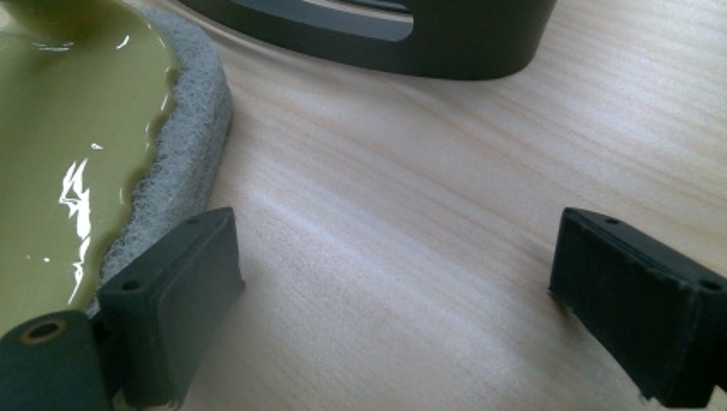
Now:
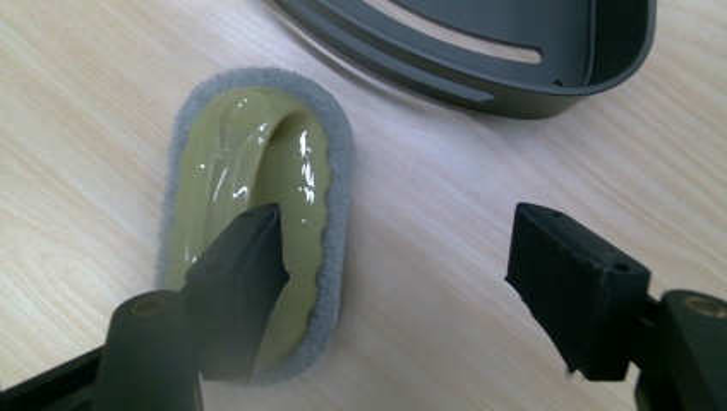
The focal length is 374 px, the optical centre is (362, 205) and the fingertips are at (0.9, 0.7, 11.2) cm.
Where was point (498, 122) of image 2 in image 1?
[434, 85]
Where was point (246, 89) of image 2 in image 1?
out of view
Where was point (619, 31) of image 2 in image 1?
out of view
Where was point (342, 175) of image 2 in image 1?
[192, 108]
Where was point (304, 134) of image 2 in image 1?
[127, 39]
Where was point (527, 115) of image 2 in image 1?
[469, 72]
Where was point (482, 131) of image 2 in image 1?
[414, 94]
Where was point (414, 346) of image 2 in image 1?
out of view
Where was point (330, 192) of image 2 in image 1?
[164, 124]
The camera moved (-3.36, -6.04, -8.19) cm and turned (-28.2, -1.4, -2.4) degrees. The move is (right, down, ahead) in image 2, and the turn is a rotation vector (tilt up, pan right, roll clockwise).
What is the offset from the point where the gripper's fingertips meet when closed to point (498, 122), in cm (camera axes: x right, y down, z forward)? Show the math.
Match in image 1: (434, 85)
Lens distortion: small
Corrected for the turn = (434, 85) rotated by (28.2, 1.4, 2.4) degrees = (484, -179)
Parallax in y = -179 - 122 = -301 px
Pixels from centre = -179 - 205 = -384 px
Depth = (focal length × move down - pixels from centre × move ahead) / parallax = (374 × (-6.04) - (-384) × (-8.19)) / (-301) = (-2258.96 - 3144.96) / (-301) = -5403.92 / (-301) = 18.0 cm
Right of the camera = (x - centre x) × depth / focal length = (498 - 362) × 18.0 / 374 = 6.5 cm
Down from the camera = (y - centre y) × depth / focal length = (122 - 205) × 18.0 / 374 = -4.0 cm
From the fingertips = (right, down, depth) - fingertips = (6.5, -4.0, 18.0) - (0.9, 0.7, 11.2) = (5.6, -4.7, 6.8) cm
Between the fingers? no
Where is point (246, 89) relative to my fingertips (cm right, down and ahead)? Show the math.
Match in image 1: out of view, so can't triangulate
Depth by eye ≈ 13.8 cm
Right of the camera = (x - centre x) × depth / focal length = (246 - 362) × 13.8 / 374 = -4.3 cm
Down from the camera = (y - centre y) × depth / focal length = (89 - 205) × 13.8 / 374 = -4.3 cm
From the fingertips = (right, down, depth) - fingertips = (-4.3, -4.3, 13.8) - (0.9, 0.7, 11.2) = (-5.2, -5.0, 2.6) cm
Between the fingers? no
